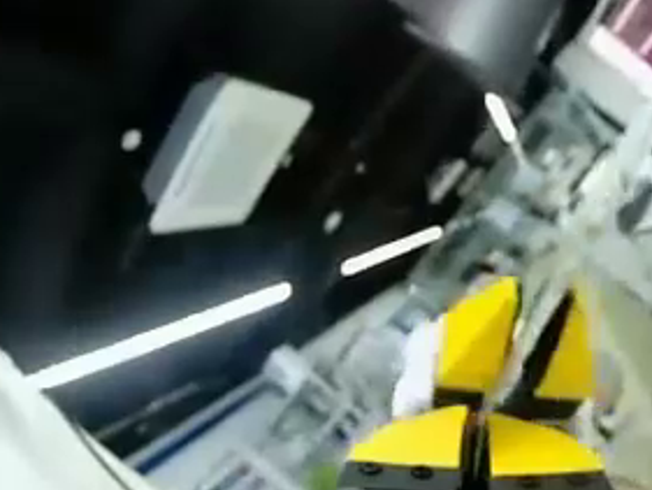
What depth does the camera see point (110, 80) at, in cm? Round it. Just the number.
206
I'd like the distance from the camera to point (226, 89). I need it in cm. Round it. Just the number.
226
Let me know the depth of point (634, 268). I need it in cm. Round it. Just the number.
150
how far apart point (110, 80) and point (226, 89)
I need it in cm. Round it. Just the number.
58
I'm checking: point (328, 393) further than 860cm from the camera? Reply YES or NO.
NO
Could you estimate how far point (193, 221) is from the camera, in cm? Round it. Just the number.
282
